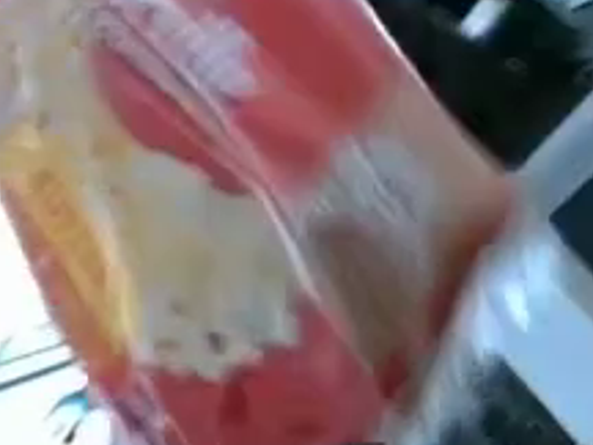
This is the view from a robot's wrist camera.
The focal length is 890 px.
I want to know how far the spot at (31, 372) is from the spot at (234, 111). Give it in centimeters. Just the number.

408.5

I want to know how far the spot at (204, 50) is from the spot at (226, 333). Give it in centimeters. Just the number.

5.0

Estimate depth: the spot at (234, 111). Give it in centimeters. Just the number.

16.5

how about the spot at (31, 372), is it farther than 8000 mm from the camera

No

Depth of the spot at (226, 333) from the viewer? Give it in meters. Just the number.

0.162

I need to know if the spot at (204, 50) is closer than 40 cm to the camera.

Yes

